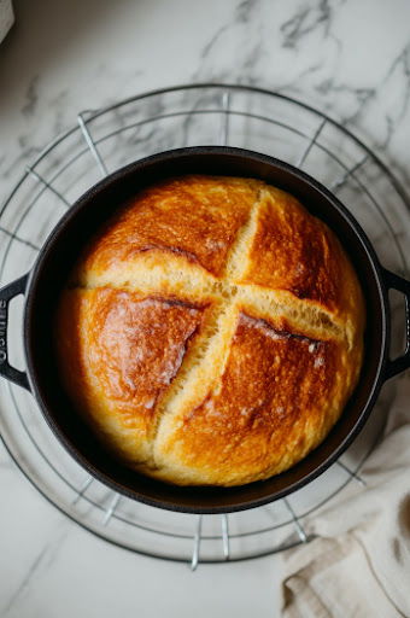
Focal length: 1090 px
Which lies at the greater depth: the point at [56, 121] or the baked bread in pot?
point at [56, 121]
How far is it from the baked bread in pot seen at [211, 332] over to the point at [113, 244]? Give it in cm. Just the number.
9.1
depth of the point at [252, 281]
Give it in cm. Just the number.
72.4
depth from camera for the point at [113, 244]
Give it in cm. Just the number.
74.5
